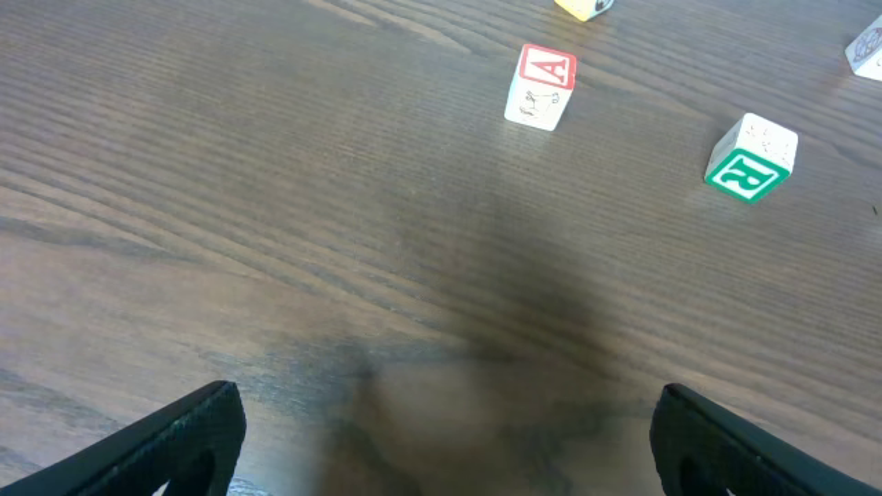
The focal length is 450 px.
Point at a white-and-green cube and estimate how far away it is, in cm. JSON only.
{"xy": [754, 152], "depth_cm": 22.6}
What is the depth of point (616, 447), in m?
0.178
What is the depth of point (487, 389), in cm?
18.2
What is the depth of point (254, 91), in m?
0.241
